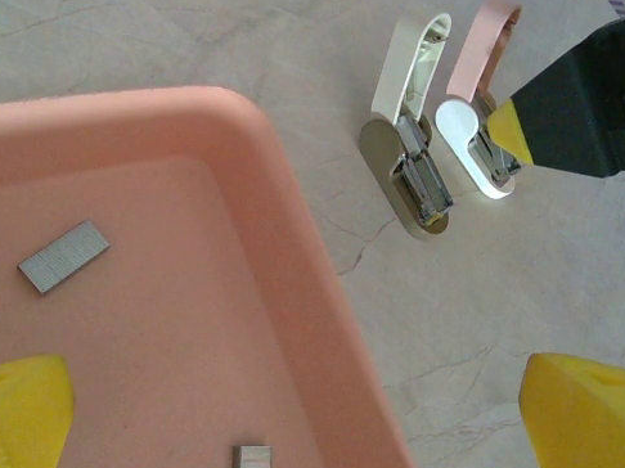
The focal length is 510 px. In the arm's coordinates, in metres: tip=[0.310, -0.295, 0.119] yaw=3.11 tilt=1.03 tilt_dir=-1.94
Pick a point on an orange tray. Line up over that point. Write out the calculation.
Orange tray: pixel (206, 337)
Going straight down, the gripper lands at: (155, 415)
Gap right in the picture ≈ 0.015 m
Gap up in the picture ≈ 0.027 m
Picture right, in the arm's axes = (cos(yaw), sin(yaw)) = (cos(3.11), sin(3.11)) = (-1.000, 0.032)
Picture up, in the arm's axes = (-sin(yaw), cos(yaw)) = (-0.032, -1.000)
Move = gap right × picture right + gap up × picture up = 0.015 × (-1.000, 0.032) + 0.027 × (-0.032, -1.000) = (-0.016, -0.027) m
New position = tip + move = (0.310, -0.295) + (-0.016, -0.027) = (0.294, -0.322) m
Length of the move = √((-0.016)² + (-0.027)²) = 0.031 m
Lined up already (within 0.02 m)? 0.031 ≥ 0.02, so no
